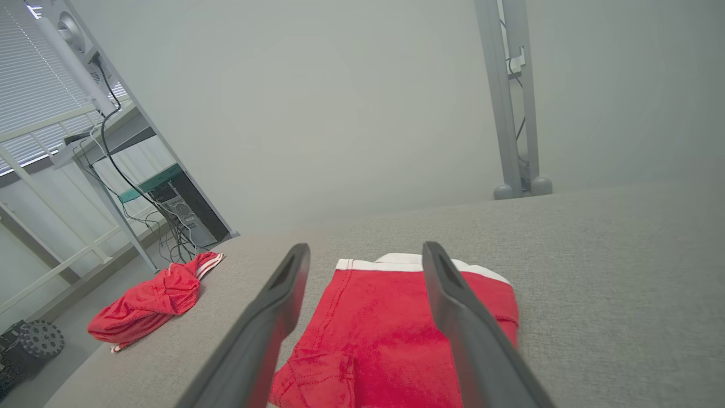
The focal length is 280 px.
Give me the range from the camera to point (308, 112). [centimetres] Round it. Roughly 68 cm
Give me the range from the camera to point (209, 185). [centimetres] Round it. Roughly 97 cm
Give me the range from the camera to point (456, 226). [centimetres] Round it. Roughly 35 cm
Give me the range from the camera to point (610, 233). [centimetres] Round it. Roughly 25 cm
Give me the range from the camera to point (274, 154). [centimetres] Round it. Roughly 79 cm
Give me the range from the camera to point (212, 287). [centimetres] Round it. Roughly 45 cm
